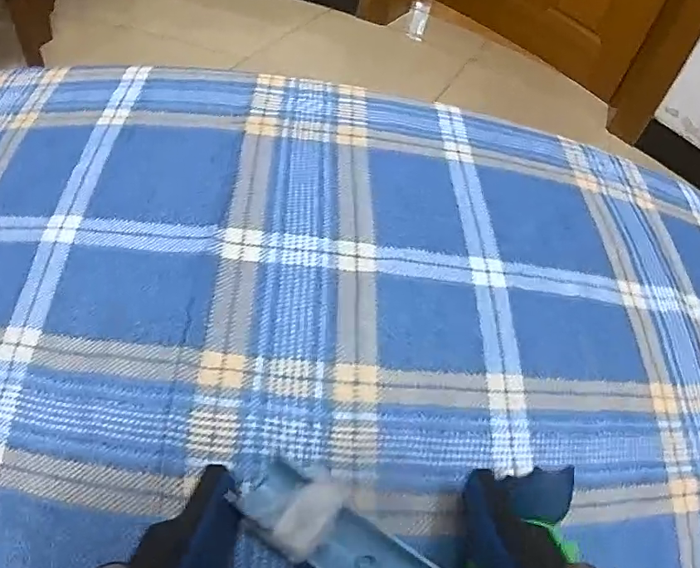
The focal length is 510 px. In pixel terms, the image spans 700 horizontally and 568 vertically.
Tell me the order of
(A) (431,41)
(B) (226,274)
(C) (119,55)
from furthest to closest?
(A) (431,41) > (C) (119,55) > (B) (226,274)

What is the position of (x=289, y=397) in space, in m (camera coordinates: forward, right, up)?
(0.138, -0.017, -0.031)

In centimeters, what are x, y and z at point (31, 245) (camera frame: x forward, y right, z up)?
(15.4, -11.1, 1.7)

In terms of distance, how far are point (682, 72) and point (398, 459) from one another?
1.555 meters

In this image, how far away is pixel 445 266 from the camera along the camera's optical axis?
177mm

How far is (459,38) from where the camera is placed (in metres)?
1.588

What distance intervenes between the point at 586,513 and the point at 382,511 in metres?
0.063

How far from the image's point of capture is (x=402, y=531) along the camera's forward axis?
0.393 ft

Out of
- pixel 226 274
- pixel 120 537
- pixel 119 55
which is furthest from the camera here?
pixel 119 55

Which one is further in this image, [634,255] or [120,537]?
[634,255]

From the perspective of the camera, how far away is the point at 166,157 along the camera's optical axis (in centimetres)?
18.8

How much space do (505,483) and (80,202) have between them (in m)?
0.168

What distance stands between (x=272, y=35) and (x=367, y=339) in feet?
4.874

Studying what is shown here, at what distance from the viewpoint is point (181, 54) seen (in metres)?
1.285

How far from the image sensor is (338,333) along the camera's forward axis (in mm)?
153

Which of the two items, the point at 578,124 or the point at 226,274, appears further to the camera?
the point at 578,124

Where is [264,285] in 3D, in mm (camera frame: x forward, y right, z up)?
(159, -27, 0)

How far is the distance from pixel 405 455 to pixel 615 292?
0.378ft

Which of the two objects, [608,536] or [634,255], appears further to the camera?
[634,255]

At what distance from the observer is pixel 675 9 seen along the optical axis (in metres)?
1.103

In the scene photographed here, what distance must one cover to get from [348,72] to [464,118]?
1192 millimetres

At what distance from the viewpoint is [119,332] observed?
14.1 centimetres

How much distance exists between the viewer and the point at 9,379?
125 millimetres
